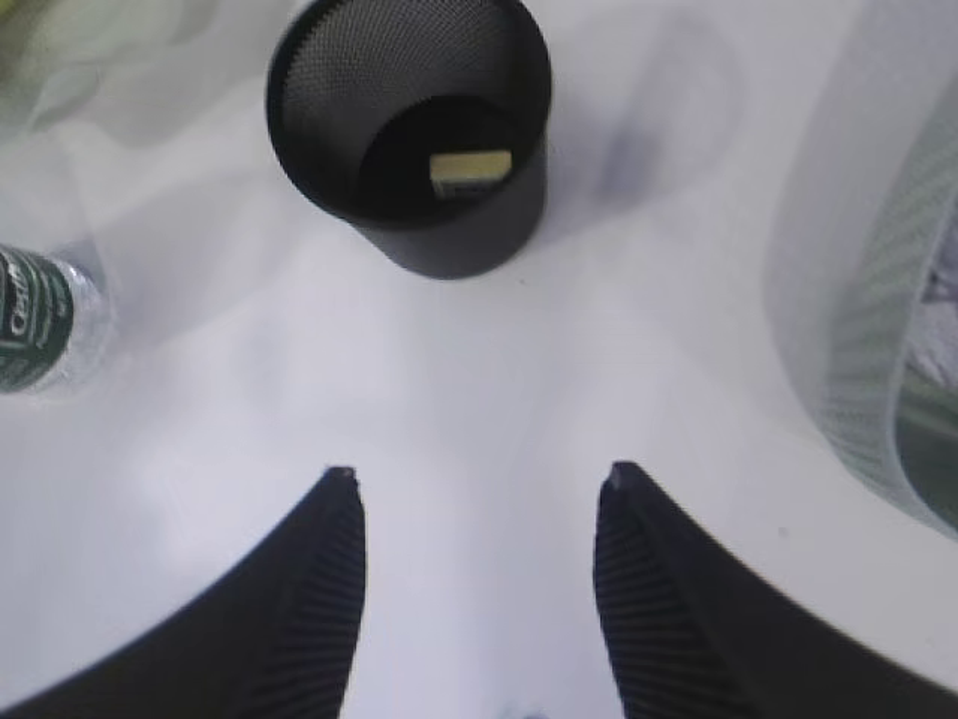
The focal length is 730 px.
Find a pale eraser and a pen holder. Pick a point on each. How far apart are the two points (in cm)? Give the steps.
Pale eraser: at (472, 168), depth ≈ 27.9 cm
Pen holder: at (407, 135), depth ≈ 30.6 cm
Gap in the image plane ≈ 3.3 cm
Depth gap = 30.6 - 27.9 = 2.7 cm
Distance = √(gap in the image plane² + depth gap²) = √(3.3² + 2.7²) = 4.3 cm
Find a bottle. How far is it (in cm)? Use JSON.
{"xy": [38, 307], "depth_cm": 27.1}
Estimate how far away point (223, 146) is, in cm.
32.4
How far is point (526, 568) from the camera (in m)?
0.29
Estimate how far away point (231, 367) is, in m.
0.32
